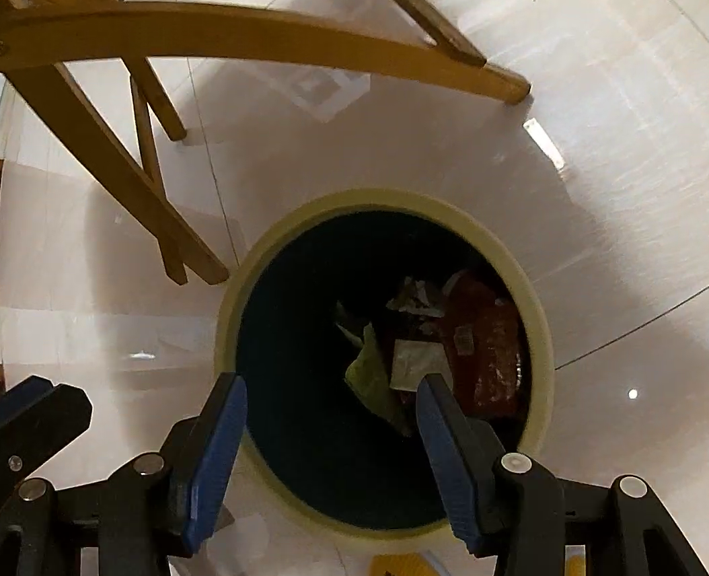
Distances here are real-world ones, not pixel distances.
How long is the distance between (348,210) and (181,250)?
28.0cm

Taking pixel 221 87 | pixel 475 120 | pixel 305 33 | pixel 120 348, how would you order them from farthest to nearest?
pixel 120 348 > pixel 221 87 > pixel 475 120 > pixel 305 33

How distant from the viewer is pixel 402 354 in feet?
1.27

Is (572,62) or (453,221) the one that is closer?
(453,221)

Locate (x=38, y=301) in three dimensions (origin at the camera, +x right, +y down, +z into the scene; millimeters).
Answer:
(-1028, 46, 1061)

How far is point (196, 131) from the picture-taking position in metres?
0.70

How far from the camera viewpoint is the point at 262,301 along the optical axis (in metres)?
0.33

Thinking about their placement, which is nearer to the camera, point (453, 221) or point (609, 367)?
point (453, 221)

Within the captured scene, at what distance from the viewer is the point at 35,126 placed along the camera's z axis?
1268mm

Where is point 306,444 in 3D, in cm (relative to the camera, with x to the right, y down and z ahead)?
(-3.9, 13.2, 32.9)

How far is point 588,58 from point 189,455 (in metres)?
0.57

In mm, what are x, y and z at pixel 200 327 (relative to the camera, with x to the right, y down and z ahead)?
(-267, 69, 683)

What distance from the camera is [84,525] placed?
0.199 feet

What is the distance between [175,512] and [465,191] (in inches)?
18.68

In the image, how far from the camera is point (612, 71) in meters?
0.39

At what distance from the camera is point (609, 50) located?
1.290 feet

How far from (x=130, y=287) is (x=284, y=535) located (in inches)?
22.97

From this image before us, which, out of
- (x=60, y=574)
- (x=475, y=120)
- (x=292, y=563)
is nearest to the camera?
(x=60, y=574)

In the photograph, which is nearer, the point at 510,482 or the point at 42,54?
the point at 510,482

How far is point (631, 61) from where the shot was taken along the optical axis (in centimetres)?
38.0

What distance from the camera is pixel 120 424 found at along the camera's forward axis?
0.79 metres

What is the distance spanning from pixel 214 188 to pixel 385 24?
0.39 meters

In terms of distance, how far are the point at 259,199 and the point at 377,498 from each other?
475 millimetres
